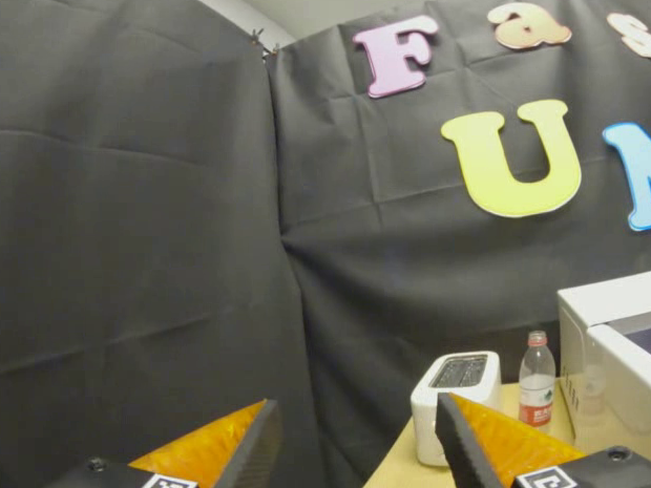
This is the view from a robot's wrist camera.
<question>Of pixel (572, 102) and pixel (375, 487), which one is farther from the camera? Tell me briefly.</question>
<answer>Pixel (572, 102) is the more distant one.</answer>
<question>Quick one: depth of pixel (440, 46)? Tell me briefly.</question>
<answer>Its depth is about 87.0 centimetres.</answer>
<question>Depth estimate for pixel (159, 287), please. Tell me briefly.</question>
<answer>59.7 centimetres, roughly.</answer>
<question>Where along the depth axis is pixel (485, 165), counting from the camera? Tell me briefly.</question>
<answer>Estimated at 75.8 centimetres.</answer>
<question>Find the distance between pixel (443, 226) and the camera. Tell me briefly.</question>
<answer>Around 78.7 centimetres.</answer>
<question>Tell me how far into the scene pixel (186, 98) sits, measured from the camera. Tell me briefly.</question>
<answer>75.9 centimetres or so.</answer>
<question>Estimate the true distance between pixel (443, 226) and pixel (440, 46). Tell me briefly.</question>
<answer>~69.4 centimetres</answer>
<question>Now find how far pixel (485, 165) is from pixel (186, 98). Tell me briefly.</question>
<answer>Estimated: 80.4 centimetres.</answer>
